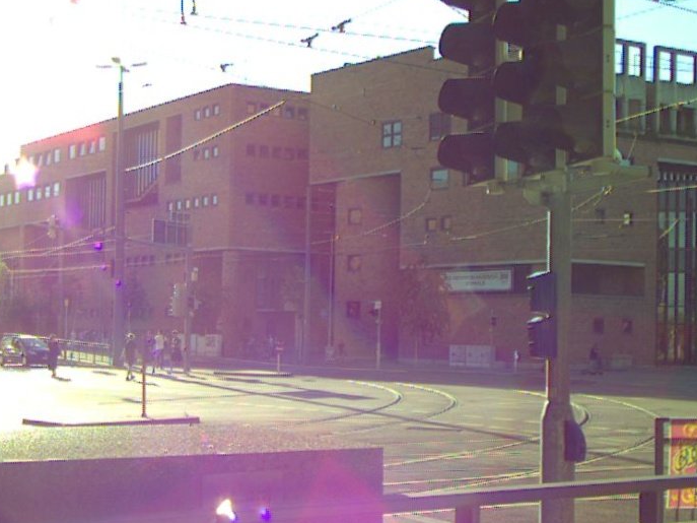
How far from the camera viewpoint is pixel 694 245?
7093 cm

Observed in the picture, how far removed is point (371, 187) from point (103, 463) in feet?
214

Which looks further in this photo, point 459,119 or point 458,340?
point 458,340

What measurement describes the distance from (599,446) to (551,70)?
36.4ft

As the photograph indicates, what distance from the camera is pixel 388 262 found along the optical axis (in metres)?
75.3

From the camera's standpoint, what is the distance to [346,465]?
11638 millimetres

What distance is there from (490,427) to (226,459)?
6600mm

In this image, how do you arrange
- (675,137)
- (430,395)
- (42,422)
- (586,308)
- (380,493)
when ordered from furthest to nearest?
(675,137)
(586,308)
(430,395)
(42,422)
(380,493)

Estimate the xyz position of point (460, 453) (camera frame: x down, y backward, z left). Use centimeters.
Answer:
(241, -1347, -140)

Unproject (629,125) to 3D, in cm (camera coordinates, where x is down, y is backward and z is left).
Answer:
(-818, -6947, -1736)

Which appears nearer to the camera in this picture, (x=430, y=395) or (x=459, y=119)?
(x=459, y=119)

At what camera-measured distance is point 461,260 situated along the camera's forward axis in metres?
69.8

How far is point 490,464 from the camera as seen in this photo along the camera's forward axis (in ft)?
40.7

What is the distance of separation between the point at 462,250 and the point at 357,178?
34.5ft

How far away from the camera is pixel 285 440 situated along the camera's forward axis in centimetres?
1407

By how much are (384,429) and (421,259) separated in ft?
161

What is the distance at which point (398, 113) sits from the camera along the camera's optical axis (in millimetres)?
73542

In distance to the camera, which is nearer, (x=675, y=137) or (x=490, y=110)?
(x=490, y=110)

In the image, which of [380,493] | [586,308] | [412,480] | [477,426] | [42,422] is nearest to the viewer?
[380,493]

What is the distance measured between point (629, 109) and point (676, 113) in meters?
4.17

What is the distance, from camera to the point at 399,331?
72320 mm

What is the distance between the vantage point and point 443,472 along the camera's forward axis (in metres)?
11.7

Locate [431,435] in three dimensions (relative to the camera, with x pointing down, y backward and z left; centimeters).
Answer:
(254, -1564, -120)
